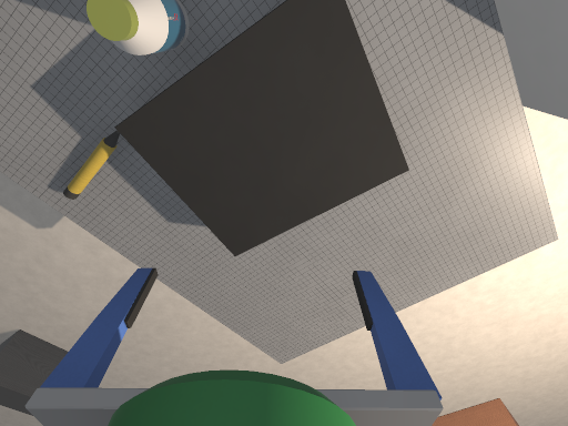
What is the depth value of the marker at (91, 165) (centimetres)?
36.9 centimeters
How much deeper does the box at (272, 125) sit in the image than the bottle at (140, 23) (centimetres)?
8.5 centimeters
What's the camera depth reading for pixel (152, 253) (centimetres)?
47.6 centimeters
Distance from camera to pixel (171, 88): does it exceed 22 centimeters? Return a boolean.
true
What's the front-to-back distance from pixel (318, 43) to pixel (11, 389), relative to the camera (centimetres)?
120.5 centimeters
Find the depth of pixel (535, 276). Report lengths in centimetres.
152.8 centimeters
Is pixel (525, 159) or is pixel (272, 372) the farther one from the camera?
pixel (272, 372)
What's the length of the vector from the bottle at (140, 23) to the box at (272, 125) (centimetres)?
14.1 centimeters
